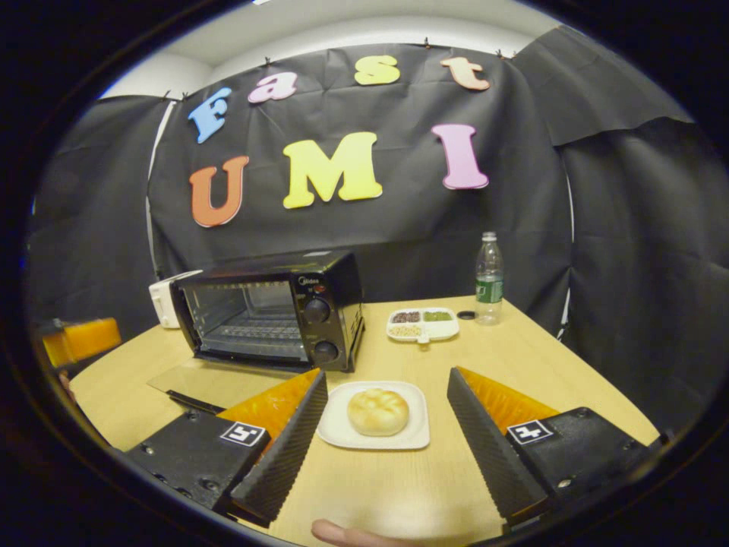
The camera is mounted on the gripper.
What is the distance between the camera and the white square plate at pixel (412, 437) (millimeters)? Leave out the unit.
215
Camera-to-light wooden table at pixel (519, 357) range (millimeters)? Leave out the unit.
339
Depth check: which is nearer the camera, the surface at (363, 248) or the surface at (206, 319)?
surface at (206, 319)
